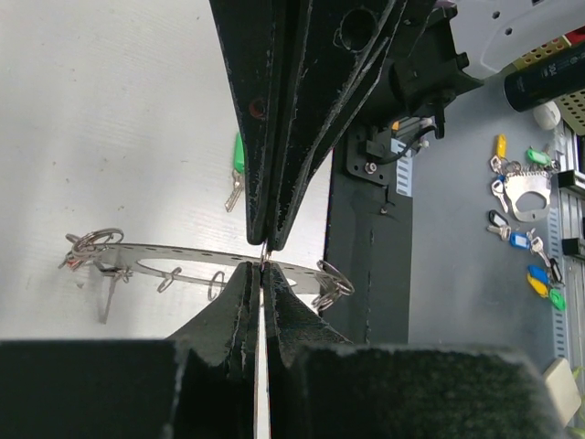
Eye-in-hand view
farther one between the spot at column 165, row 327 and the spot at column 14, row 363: the spot at column 165, row 327
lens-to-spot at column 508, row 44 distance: 0.368m
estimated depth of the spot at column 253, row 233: 0.138m
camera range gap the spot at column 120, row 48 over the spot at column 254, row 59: 0.250m
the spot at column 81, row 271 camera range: 0.307m
